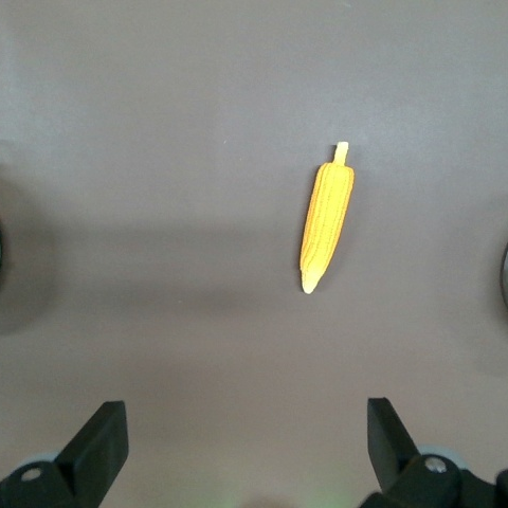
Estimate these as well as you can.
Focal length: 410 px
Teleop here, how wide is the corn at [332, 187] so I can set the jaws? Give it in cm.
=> ~5 cm
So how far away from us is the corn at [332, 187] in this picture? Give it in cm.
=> ~53 cm
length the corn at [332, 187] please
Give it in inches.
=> ~8 in
